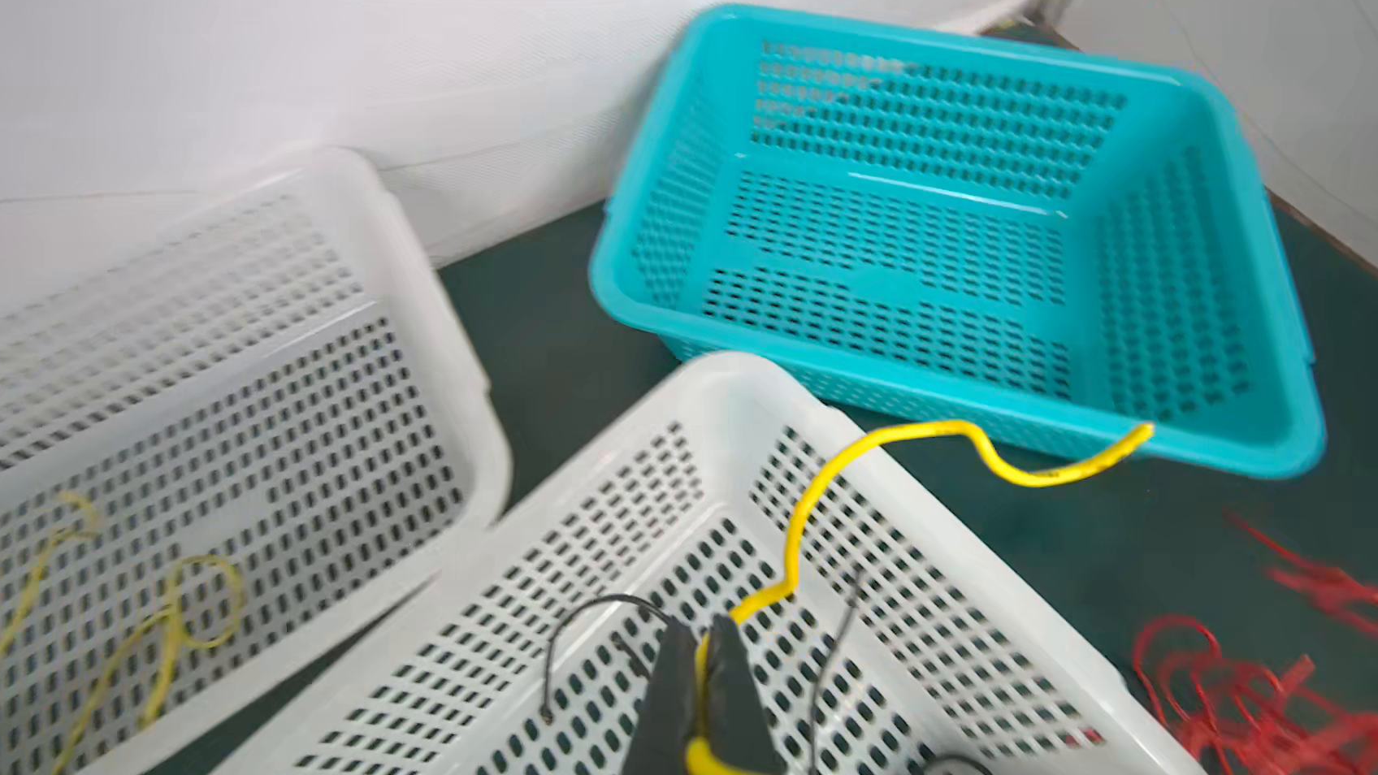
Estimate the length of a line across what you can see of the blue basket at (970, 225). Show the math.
True size ≈ 36.0 cm
Opposite edges: (621, 176), (1295, 294)
Size in pixels = √((1295 − 621)² + (294 − 176)²) = 684 px
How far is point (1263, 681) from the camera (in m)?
0.290
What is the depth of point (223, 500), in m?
0.340
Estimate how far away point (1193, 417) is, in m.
0.293
